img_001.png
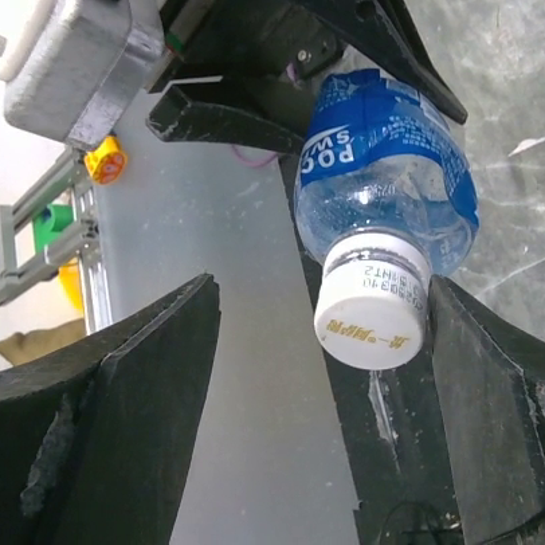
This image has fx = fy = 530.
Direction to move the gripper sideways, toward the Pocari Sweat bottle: right.
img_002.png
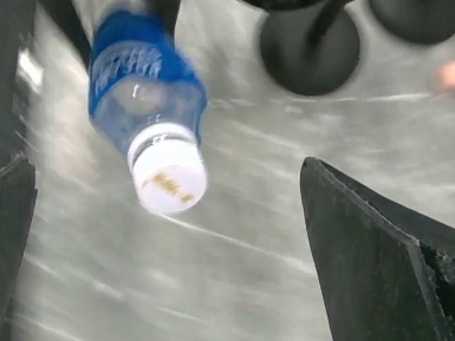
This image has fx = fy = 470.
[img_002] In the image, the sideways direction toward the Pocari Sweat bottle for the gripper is left.
